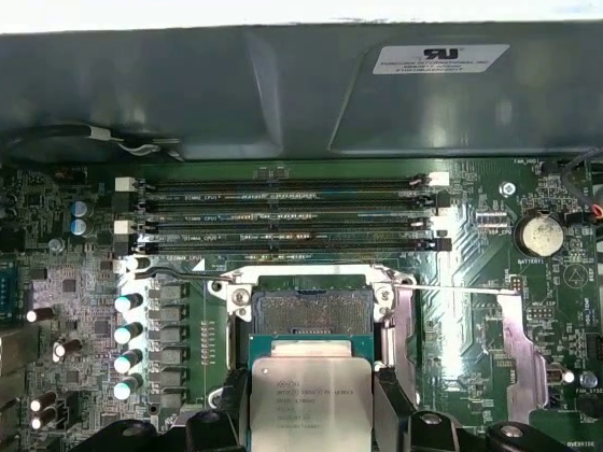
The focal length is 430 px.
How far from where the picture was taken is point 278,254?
21.3 cm

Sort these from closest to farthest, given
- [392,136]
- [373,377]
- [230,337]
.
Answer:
[373,377] → [392,136] → [230,337]

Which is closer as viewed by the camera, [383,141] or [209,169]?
[383,141]

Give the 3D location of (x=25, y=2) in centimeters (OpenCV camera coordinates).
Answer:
(-4.4, -3.6, 6.5)

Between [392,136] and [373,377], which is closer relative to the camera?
[373,377]

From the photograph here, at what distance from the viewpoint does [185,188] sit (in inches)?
8.39

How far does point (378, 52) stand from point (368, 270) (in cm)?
12.9

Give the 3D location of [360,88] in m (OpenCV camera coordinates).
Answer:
(0.017, -0.041, 0.126)

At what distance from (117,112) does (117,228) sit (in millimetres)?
67

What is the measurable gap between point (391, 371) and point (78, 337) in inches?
6.09

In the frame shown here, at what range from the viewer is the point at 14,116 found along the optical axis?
14.3 cm

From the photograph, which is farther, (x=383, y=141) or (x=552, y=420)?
(x=552, y=420)

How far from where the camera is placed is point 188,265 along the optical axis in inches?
8.38

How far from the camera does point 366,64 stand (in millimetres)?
108

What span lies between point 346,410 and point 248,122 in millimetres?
110

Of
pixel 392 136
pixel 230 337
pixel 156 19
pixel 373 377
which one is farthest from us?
pixel 230 337

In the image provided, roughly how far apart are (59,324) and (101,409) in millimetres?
47

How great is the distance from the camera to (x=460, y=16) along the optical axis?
2.66 inches

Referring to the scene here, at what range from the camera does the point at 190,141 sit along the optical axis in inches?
7.36

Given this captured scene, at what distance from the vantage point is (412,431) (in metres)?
0.108

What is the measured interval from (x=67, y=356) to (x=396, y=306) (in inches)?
6.52

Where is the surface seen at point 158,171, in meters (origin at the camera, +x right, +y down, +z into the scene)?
(-0.073, -0.028, 0.214)

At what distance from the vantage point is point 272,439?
151 millimetres
